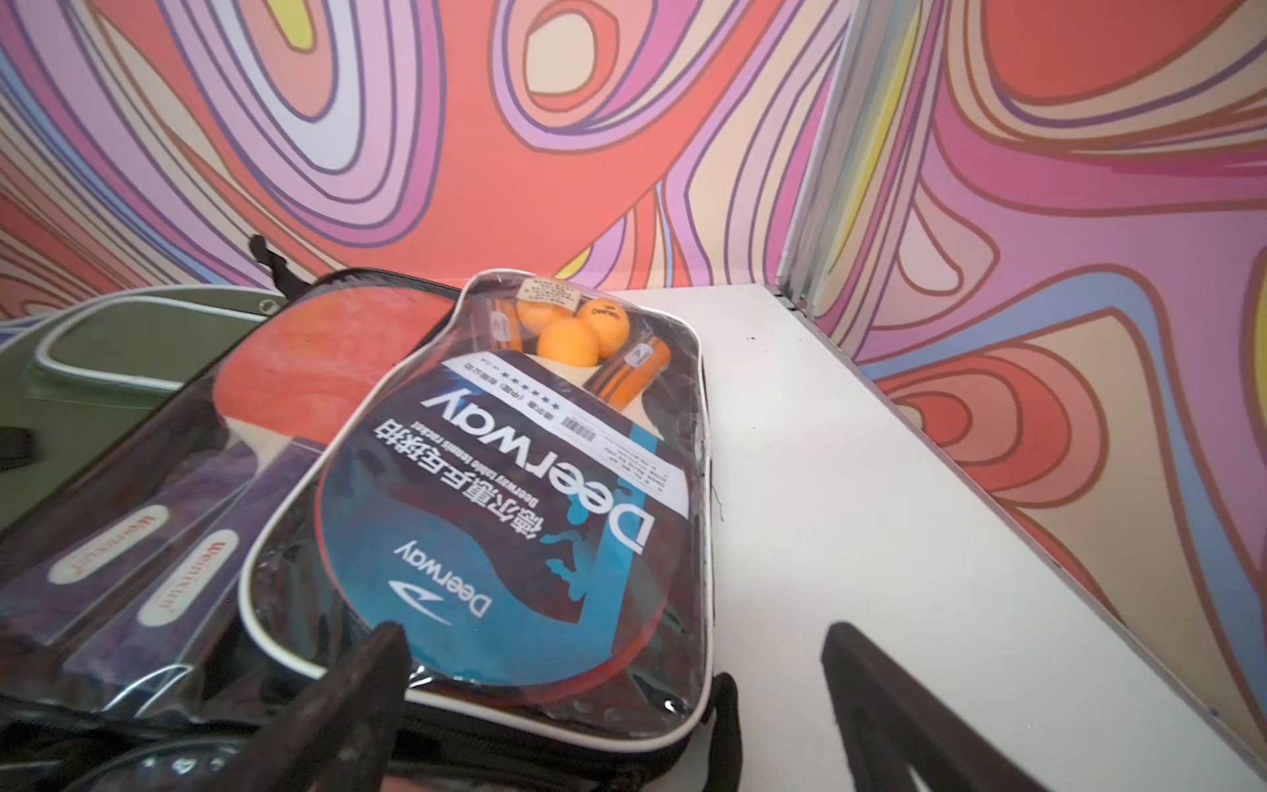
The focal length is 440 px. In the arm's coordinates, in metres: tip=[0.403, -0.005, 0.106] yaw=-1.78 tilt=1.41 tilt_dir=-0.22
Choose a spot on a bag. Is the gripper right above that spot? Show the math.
Bag: at (495, 515)
Going straight down, the gripper lands at: (600, 771)
Gap right in the picture ≈ -0.045 m
Gap up in the picture ≈ 0.071 m
Picture right, in the arm's axes = (cos(yaw), sin(yaw)) = (cos(-1.78), sin(-1.78)) = (-0.208, -0.978)
Picture up, in the arm's axes = (-sin(yaw), cos(yaw)) = (0.978, -0.208)
Move = gap right * picture right + gap up * picture up = -0.045 * (-0.208, -0.978) + 0.071 * (0.978, -0.208) = (0.079, 0.029) m
Target = tip + move = (0.403, -0.005) + (0.079, 0.029) = (0.482, 0.024) m
Length of the move = sqrt(0.079^2 + 0.029^2) = 0.084 m
Lined up (within 0.02 m)? 0.084 >= 0.02, so no
